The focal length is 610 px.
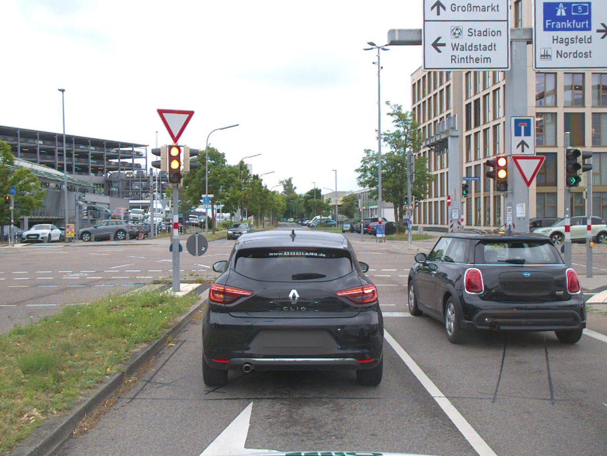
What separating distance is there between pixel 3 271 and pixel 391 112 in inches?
1711

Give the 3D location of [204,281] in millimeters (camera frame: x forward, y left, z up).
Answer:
(15892, 2574, -1323)

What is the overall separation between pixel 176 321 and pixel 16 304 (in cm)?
478

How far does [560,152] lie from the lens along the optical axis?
5681 cm

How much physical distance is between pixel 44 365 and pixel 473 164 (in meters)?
68.7

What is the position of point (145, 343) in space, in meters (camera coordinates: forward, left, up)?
(7.17, 1.86, -1.28)

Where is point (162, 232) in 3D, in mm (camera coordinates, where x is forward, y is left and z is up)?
(55524, 12782, -393)

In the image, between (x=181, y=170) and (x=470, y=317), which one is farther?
(x=181, y=170)

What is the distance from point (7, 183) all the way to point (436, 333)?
40987 millimetres

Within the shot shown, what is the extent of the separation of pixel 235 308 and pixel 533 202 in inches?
2201

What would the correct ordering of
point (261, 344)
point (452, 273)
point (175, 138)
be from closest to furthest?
point (261, 344) < point (452, 273) < point (175, 138)

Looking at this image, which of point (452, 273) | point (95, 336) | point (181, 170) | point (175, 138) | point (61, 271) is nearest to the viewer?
point (95, 336)

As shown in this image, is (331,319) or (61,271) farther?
(61,271)

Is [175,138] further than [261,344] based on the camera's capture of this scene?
Yes

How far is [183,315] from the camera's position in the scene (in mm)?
9411

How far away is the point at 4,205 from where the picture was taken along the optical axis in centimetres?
4065

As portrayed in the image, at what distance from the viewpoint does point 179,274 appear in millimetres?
18747

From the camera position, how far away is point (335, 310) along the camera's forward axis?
535cm

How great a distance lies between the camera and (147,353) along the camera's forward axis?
6.76m

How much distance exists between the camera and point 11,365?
583 cm

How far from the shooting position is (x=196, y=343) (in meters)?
7.82

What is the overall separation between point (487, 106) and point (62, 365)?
65.9 metres

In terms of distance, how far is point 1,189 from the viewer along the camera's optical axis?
1675 inches
